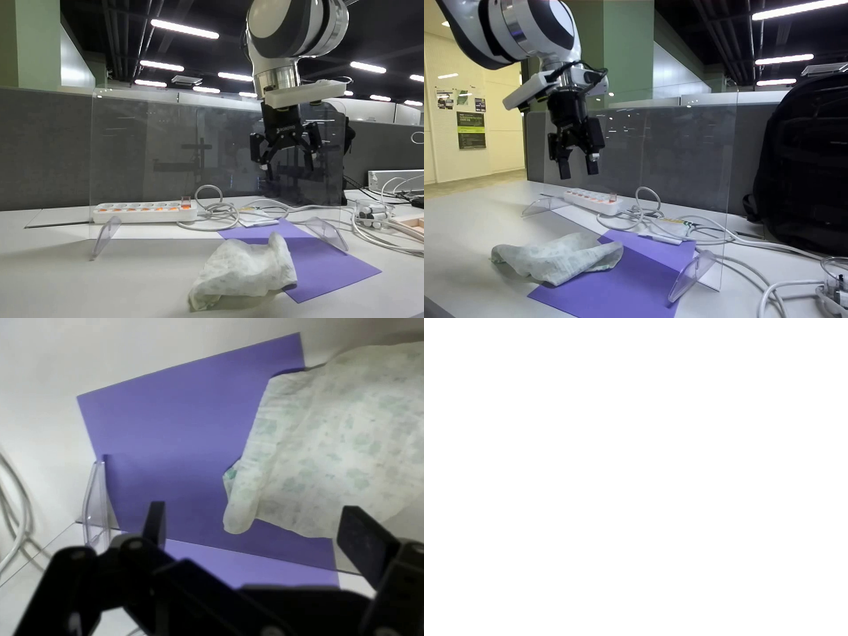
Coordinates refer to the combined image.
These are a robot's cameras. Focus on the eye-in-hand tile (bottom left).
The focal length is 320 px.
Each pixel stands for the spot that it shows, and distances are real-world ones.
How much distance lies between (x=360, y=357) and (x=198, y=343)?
0.509 ft

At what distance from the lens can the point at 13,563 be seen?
1.576 feet

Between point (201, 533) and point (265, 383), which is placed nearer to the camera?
point (265, 383)

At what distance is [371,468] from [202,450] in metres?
0.17

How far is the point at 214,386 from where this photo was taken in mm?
351

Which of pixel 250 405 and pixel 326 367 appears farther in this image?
pixel 250 405

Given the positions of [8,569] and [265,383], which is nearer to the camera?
[265,383]

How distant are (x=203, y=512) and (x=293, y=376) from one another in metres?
0.18

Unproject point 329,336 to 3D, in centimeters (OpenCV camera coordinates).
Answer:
(11.2, -13.5, 31.9)

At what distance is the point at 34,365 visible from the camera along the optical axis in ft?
1.25

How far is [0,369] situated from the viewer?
1.279 ft

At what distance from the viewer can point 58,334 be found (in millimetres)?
363

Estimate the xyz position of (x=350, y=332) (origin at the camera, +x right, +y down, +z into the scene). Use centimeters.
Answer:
(13.0, -13.7, 31.5)

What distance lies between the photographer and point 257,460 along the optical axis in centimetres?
32.3

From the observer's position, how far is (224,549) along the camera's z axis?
0.41 m

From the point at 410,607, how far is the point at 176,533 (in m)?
0.35

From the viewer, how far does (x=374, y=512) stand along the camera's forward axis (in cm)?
34.6
